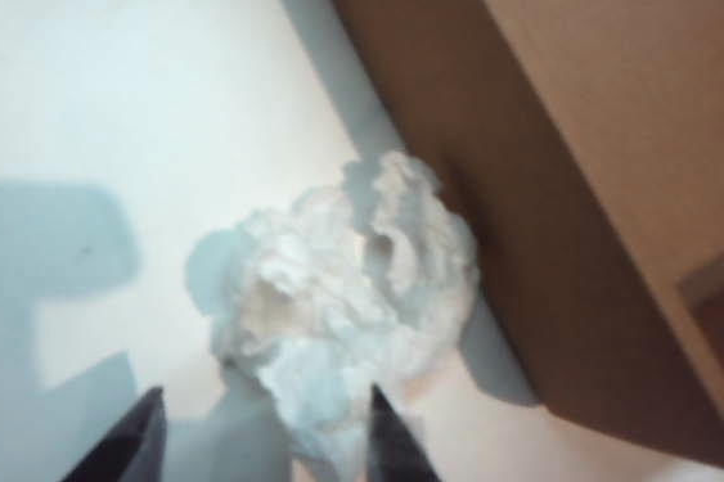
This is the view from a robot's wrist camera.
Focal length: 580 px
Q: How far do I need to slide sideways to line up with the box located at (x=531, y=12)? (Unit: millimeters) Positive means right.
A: +70
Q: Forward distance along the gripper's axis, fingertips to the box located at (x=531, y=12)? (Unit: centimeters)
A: 11.2
